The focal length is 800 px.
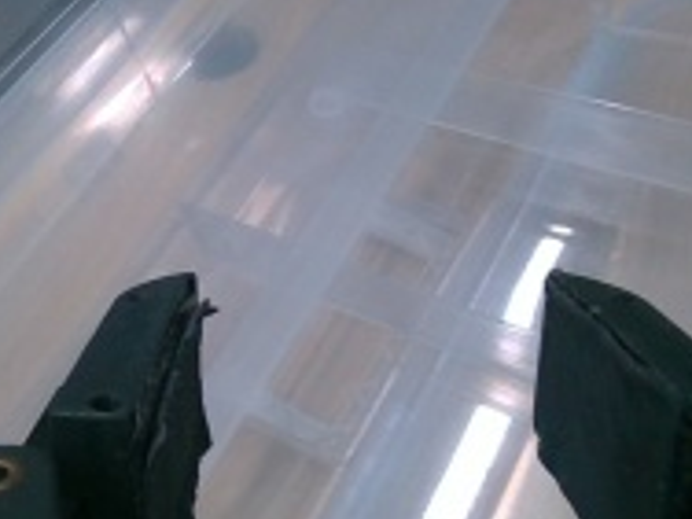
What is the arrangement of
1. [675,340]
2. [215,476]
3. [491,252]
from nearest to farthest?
[675,340]
[215,476]
[491,252]

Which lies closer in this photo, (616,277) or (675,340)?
(675,340)

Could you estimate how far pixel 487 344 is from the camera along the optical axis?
355 millimetres

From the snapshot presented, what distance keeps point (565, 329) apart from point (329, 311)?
28.1cm

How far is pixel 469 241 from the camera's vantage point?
387mm

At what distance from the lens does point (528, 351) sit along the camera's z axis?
0.35 m

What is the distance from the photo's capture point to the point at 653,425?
0.08 meters

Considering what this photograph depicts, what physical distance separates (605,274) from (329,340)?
0.13 m

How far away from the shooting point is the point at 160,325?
0.289ft

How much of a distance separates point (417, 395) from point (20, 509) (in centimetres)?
29.1

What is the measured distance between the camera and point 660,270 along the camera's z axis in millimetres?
364

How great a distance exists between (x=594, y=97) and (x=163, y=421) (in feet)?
1.28

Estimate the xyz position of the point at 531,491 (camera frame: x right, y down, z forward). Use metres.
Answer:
(0.072, 0.091, 0.316)

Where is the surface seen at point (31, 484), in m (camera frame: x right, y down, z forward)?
(-0.027, 0.019, 0.066)

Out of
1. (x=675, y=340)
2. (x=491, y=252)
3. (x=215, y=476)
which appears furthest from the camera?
(x=491, y=252)

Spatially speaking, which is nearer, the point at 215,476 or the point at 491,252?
the point at 215,476

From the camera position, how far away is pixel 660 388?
77 mm

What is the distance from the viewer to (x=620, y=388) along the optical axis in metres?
0.08

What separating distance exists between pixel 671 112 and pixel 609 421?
36.4 cm

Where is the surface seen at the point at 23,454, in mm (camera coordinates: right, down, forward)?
(-29, 18, 70)

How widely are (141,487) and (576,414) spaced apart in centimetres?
5.0

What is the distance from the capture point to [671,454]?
7.4 centimetres
